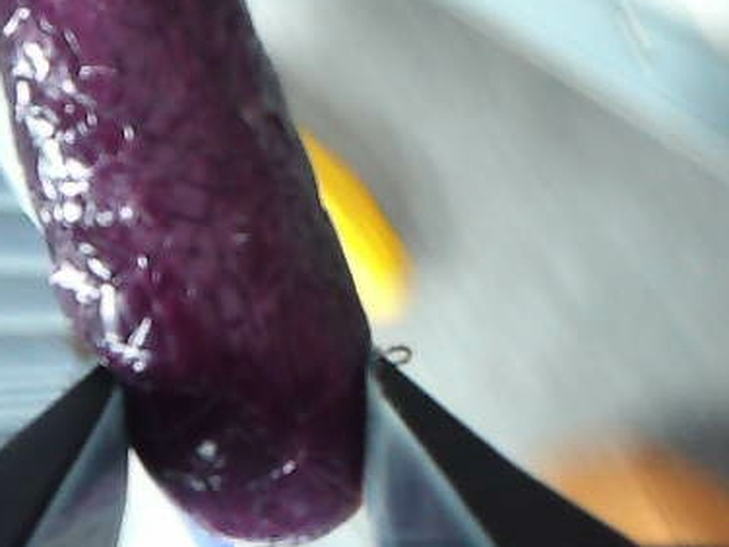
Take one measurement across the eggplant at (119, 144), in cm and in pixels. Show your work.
Real size ≈ 3.5 cm
Endpoints: (26, 176), (279, 91)
Size in pixels = √((279 - 26)² + (176 - 91)²) = 267 px
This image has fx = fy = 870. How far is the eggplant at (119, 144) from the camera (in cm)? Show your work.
Depth = focal length × real size / size in pixels = 870 × 3.5 / 267 = 11.4 cm
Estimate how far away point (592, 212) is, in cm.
25.9
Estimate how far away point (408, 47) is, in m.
0.317
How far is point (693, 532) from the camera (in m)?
0.188
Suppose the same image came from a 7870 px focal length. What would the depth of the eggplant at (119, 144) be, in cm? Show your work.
Depth = focal length × real size / size in pixels = 7870 × 3.5 / 267 = 103.2 cm
